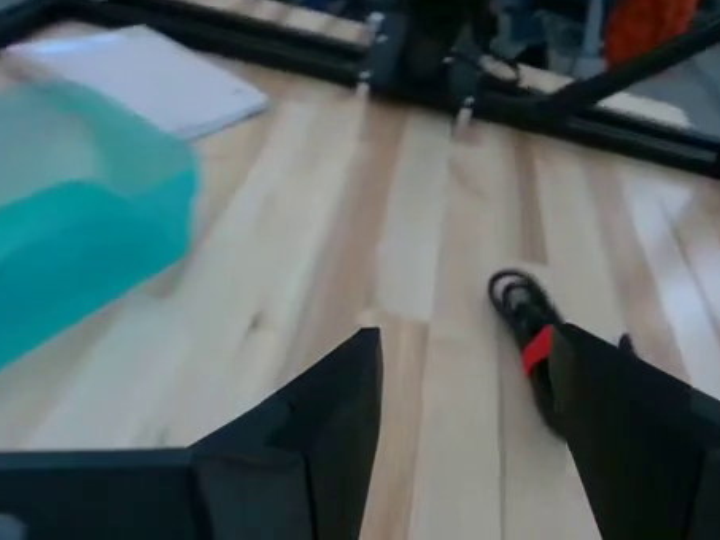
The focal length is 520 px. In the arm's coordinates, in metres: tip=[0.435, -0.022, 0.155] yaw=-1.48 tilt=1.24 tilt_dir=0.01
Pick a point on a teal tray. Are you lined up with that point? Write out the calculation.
Teal tray: pixel (16, 223)
Going straight down, the gripper lands: below the picture
Error right in the picture ~ -0.225 m
Error up in the picture ~ 0.178 m
Picture right, in the arm's axes = (cos(yaw), sin(yaw)) = (cos(-1.48), sin(-1.48)) = (0.091, -0.996)
Picture up, in the arm's axes = (-sin(yaw), cos(yaw)) = (0.996, 0.091)
Move = error right * picture right + error up * picture up = -0.225 * (0.091, -0.996) + 0.178 * (0.996, 0.091) = (0.157, 0.240) m
New position = tip + move = (0.435, -0.022) + (0.157, 0.240) = (0.592, 0.218) m
Length of the move = sqrt(0.157**2 + 0.240**2) = 0.287 m
Lined up (within 0.02 m)? 0.287 >= 0.02, so no
